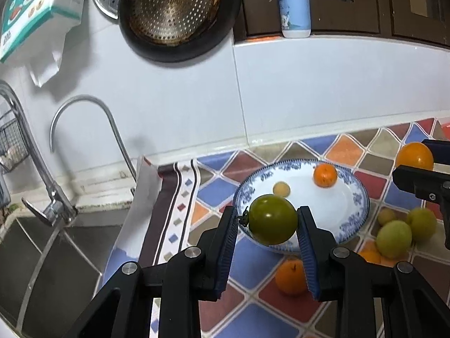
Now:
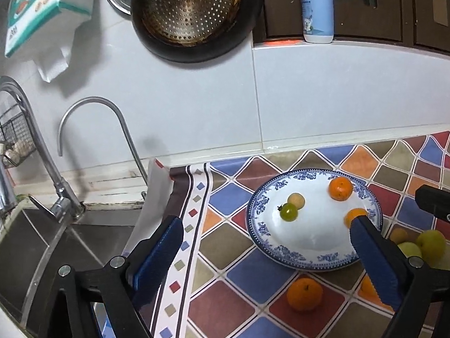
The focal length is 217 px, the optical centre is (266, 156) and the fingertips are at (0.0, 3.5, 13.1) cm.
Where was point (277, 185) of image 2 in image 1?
[263, 177]
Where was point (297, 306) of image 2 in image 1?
[286, 289]
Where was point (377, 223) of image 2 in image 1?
[364, 206]
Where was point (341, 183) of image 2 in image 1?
[324, 169]
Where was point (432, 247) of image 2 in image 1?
[421, 225]
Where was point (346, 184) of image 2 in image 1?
[330, 170]
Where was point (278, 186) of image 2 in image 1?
[264, 177]
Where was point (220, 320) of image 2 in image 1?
[210, 308]
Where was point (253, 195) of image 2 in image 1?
[239, 187]
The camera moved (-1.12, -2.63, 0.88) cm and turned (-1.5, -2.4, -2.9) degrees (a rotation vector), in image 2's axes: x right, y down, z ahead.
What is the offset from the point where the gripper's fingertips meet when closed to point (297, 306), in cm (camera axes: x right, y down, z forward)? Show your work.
In image 1: (286, 289)
Lens distortion: too large to triangulate
Depth by eye: about 19.6 cm
Right of the camera: about 3.4 cm
Down from the camera: about 16.4 cm
Offset = (right, down, depth) - fingertips = (3.4, 16.4, 19.6) - (0.0, 3.5, 13.1) = (3.4, 12.9, 6.5) cm
Is that point where the fingertips would close? no
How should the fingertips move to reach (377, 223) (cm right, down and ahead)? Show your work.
In image 1: (364, 206)
Lens distortion: too large to triangulate
Depth by eye: about 29.0 cm
Right of the camera: about 17.0 cm
Down from the camera: about 10.2 cm
Offset = (right, down, depth) - fingertips = (17.0, 10.2, 29.0) - (0.0, 3.5, 13.1) = (17.0, 6.7, 15.9) cm
Is that point where the fingertips would close? no
